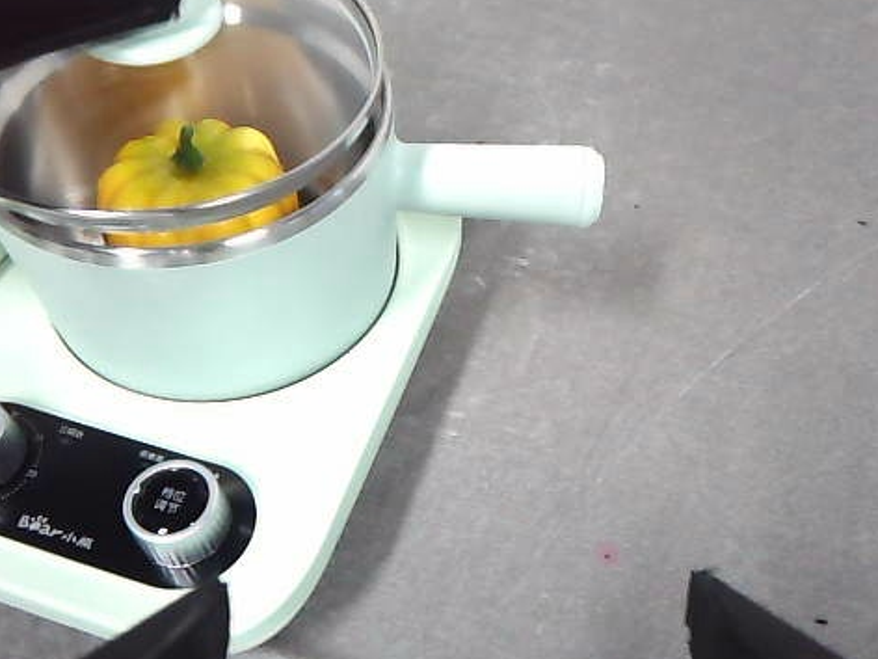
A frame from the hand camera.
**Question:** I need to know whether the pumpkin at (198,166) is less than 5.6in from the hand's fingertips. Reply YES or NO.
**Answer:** NO.

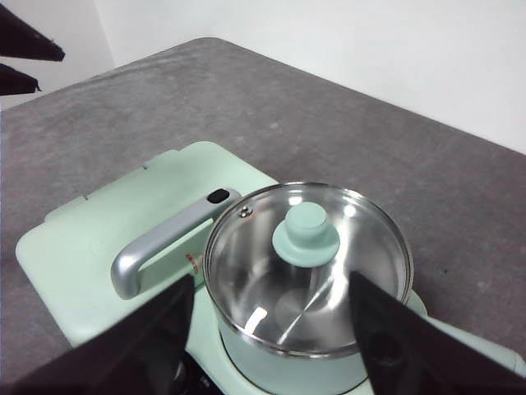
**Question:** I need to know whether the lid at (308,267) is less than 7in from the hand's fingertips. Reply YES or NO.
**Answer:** YES.

